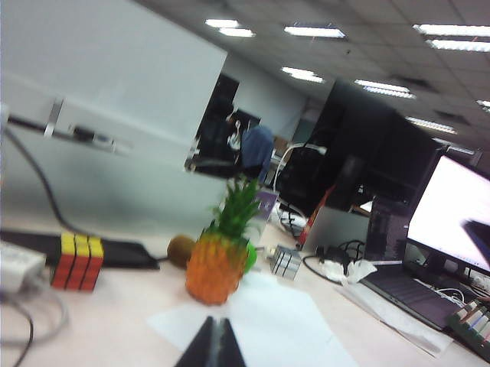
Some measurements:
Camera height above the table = 12.3 inches.
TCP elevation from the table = 10.2 inches.
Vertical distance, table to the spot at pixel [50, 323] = 0.0 inches.
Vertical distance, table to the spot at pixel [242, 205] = 6.9 inches.
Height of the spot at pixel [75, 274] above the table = 1.1 inches.
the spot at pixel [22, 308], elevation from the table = 0.0 inches.
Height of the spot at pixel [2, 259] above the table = 1.8 inches.
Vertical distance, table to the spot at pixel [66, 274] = 1.1 inches.
